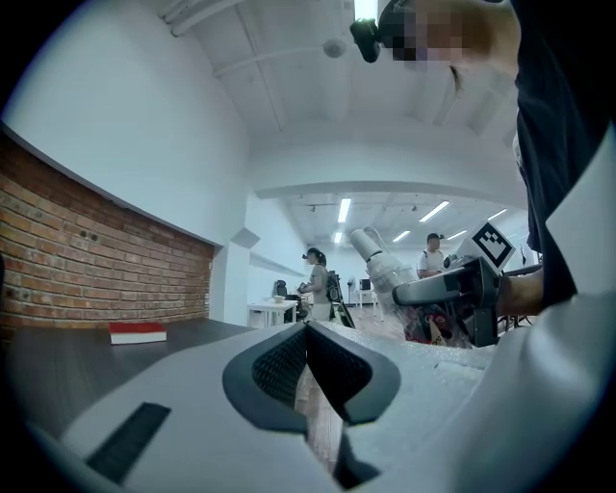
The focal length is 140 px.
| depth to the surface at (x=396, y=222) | 4.5 m |
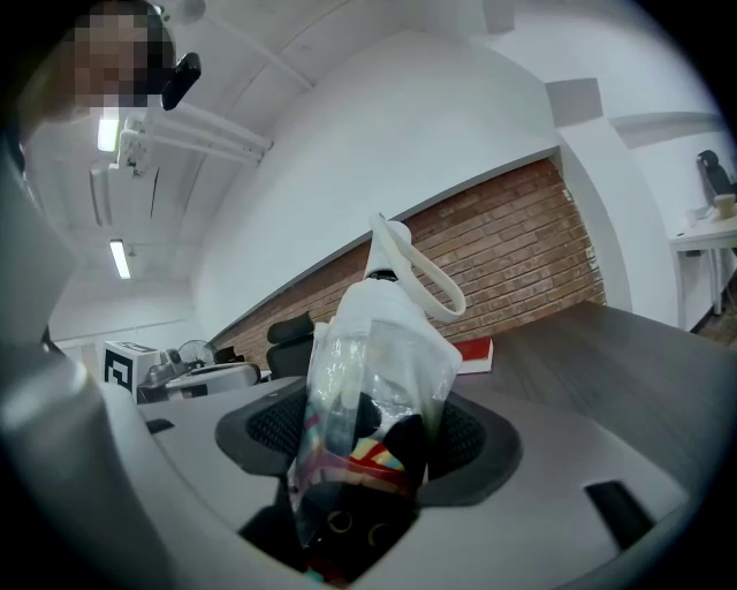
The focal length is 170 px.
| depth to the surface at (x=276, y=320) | 1.6 m |
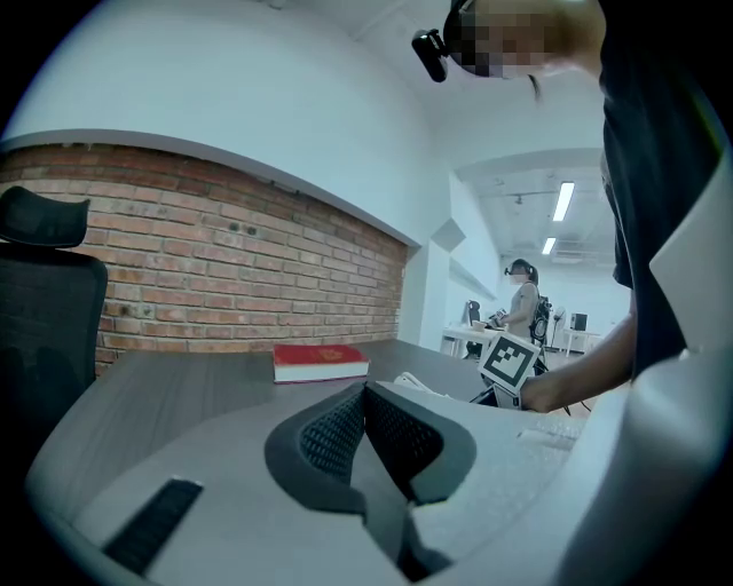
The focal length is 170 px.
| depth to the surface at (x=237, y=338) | 0.6 m |
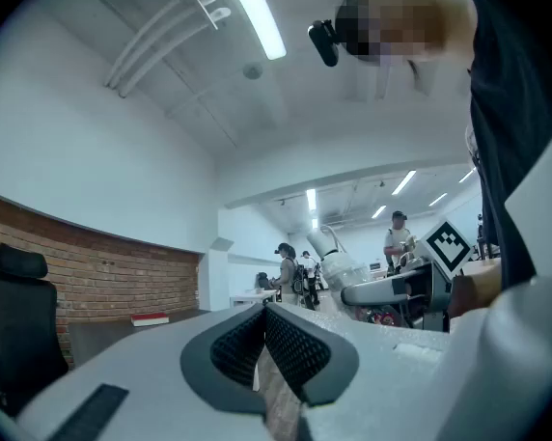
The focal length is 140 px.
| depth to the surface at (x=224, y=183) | 2.2 m |
